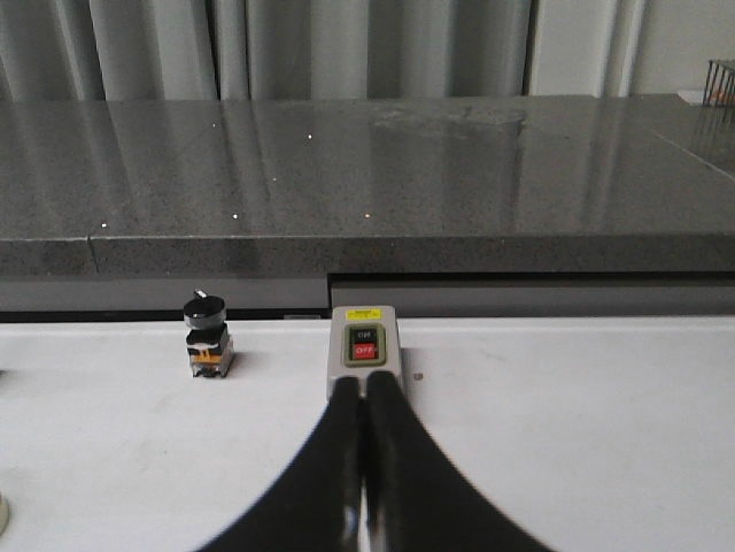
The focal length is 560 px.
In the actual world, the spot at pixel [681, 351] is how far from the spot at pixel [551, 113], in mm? around 532 millimeters
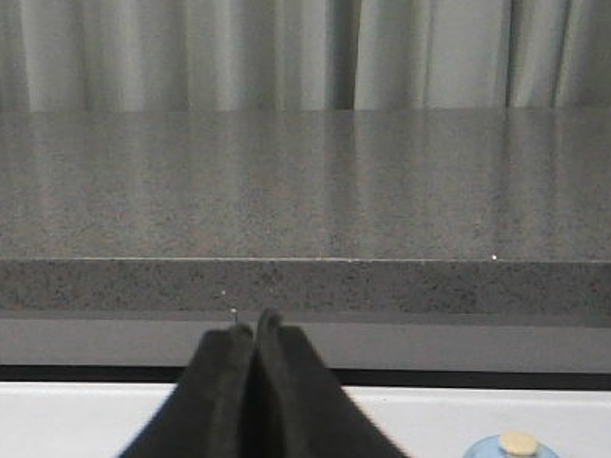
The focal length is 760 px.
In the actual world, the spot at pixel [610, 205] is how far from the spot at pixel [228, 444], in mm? around 610 millimeters
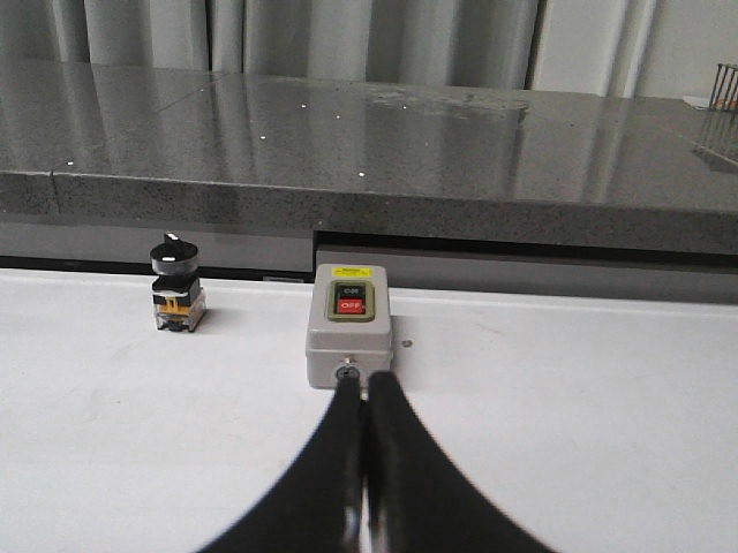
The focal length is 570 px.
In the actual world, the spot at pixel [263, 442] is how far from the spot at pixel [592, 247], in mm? around 329 millimeters
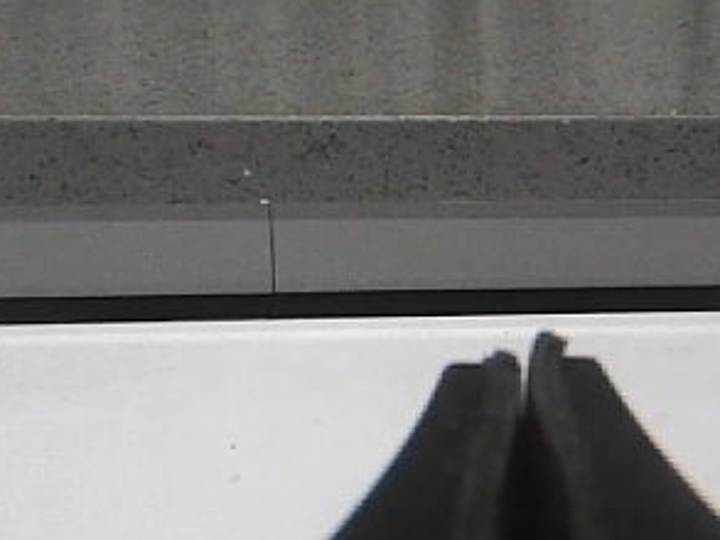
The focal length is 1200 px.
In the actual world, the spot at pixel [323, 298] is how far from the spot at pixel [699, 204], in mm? around 176 millimeters
